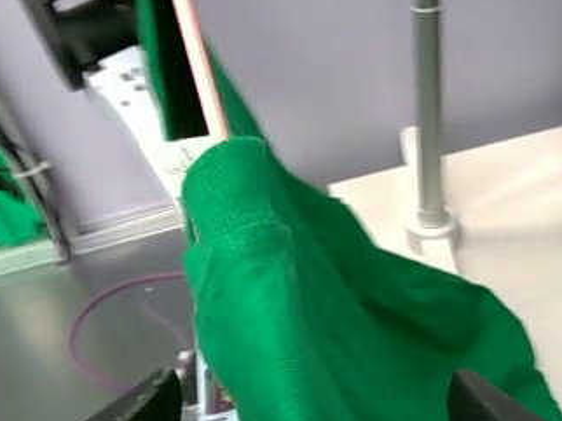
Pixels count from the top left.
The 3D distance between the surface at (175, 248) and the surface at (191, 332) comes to 15 cm.
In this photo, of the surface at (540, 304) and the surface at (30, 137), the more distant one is the surface at (30, 137).
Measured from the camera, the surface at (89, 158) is 85 cm away.
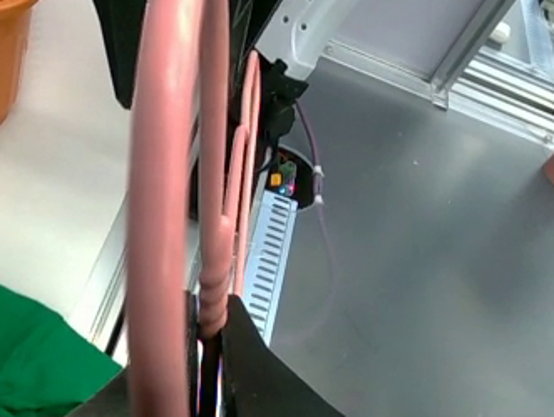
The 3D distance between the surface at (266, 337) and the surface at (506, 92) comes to 62 cm.
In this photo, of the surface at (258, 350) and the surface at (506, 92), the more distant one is the surface at (506, 92).
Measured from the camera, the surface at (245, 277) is 62 cm away.
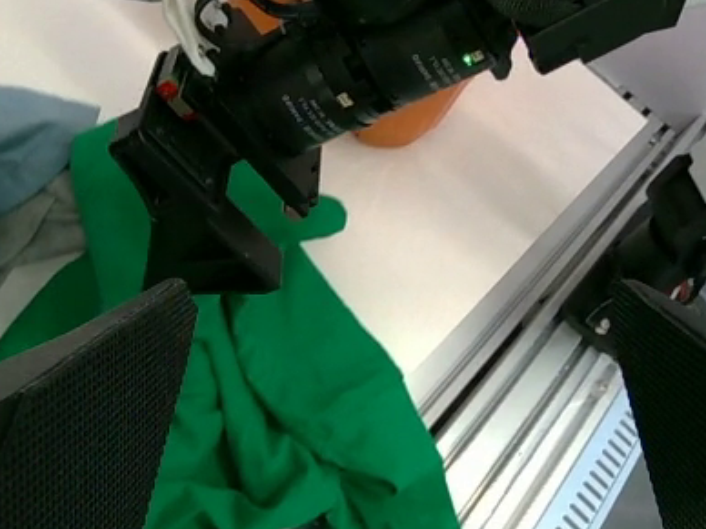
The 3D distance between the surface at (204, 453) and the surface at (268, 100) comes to 22 cm.
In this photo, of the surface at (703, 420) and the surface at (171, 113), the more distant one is the surface at (171, 113).
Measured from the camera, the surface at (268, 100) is 30 cm away.
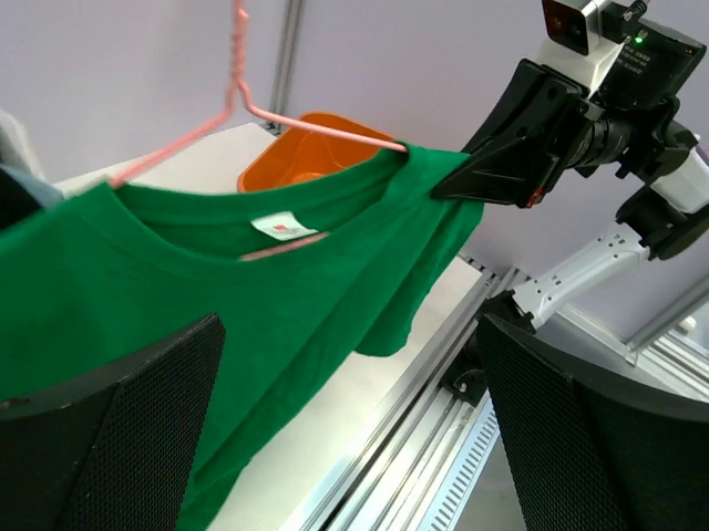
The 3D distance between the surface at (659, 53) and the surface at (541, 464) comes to 36 cm.
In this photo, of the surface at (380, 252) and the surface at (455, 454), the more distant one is the surface at (455, 454).
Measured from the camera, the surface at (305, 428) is 60 cm away.
